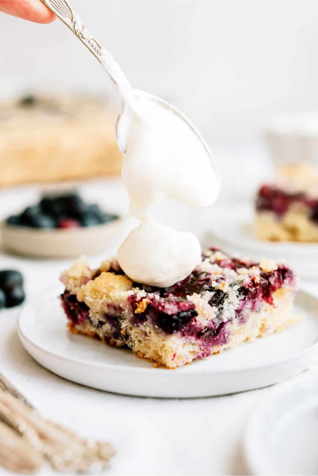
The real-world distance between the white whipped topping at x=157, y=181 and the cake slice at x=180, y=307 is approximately 0.052m.
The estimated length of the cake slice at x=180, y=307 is 0.093m.
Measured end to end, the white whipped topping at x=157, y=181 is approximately 0.076m.
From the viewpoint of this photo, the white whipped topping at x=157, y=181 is 0.323m away.
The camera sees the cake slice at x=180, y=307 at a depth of 0.309m.
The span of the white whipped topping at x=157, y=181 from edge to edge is 0.037m.
